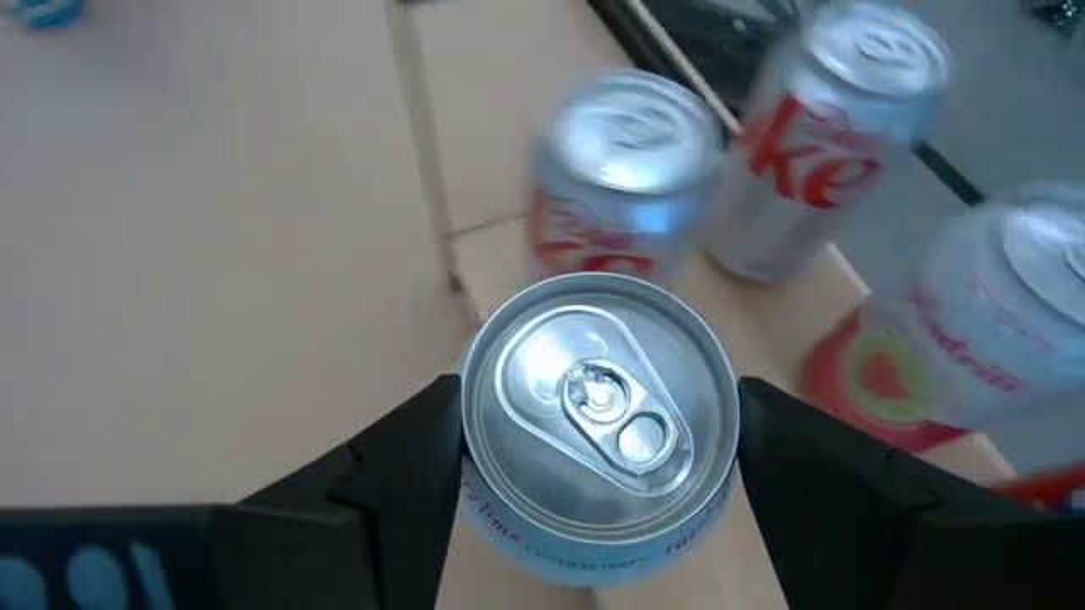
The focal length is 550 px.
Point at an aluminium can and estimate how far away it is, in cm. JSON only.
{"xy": [853, 82], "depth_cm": 19.6}
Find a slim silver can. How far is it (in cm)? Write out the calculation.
Pixel: (628, 149)
Edge pixels: (534, 171), (716, 180)
Span in the image = sqrt((716 - 534)^2 + (180 - 171)^2) = 182 px
Real span: about 6.0 cm
Distance = focal length * real span / span in the image = 550 * 6.0 / 182 = 18.1 cm
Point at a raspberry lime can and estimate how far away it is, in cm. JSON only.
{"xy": [955, 354], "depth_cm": 17.7}
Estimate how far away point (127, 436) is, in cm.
26.4
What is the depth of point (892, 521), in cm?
6.2
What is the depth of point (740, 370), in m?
0.277
